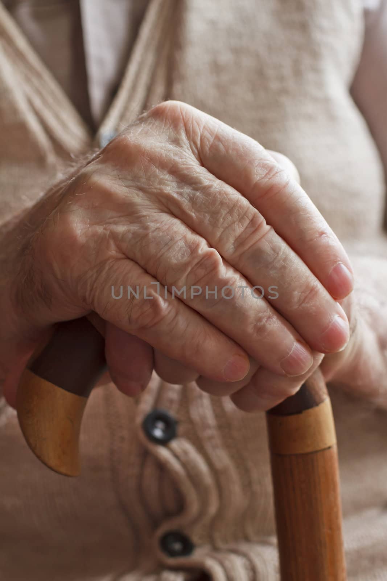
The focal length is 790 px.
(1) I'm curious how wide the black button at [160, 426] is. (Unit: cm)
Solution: 1.7 cm.
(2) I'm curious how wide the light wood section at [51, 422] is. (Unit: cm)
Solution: 2.3 cm.
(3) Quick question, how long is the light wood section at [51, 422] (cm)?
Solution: 3.9 cm.
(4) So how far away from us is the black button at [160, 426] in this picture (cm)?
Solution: 39.1 cm.
